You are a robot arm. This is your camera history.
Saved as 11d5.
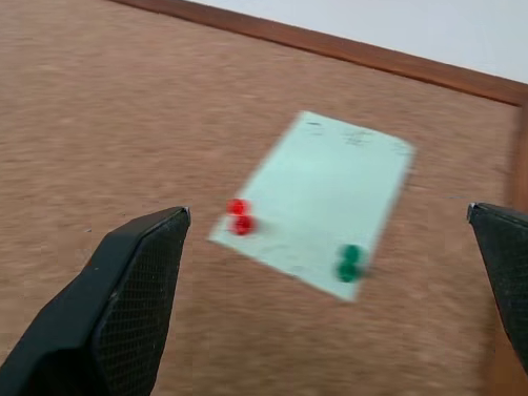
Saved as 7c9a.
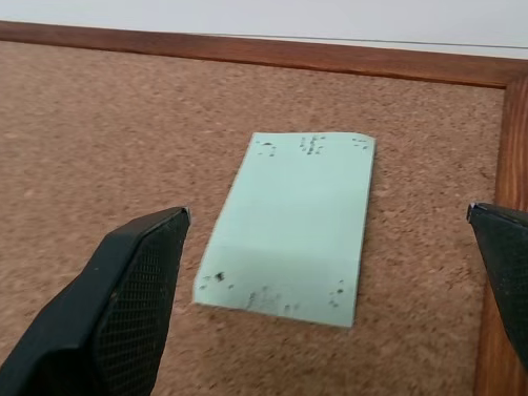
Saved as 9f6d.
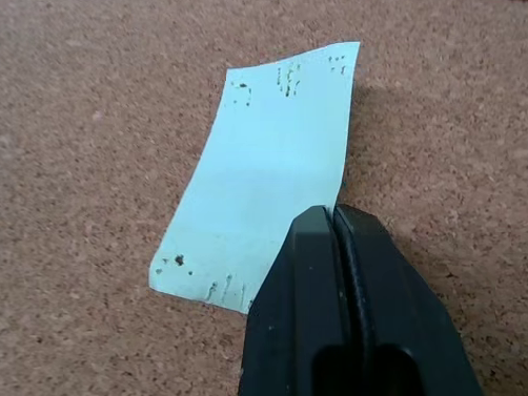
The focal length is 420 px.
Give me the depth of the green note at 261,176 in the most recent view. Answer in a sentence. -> The green note at 261,176 in the most recent view sits 4.6 in from the camera.
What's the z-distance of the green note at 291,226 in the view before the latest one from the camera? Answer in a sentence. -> The green note at 291,226 in the view before the latest one lies at roughly 5.4 in from the camera.
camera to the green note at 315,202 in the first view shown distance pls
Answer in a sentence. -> Looking through the camera, the green note at 315,202 in the first view shown is about 5.7 in away.
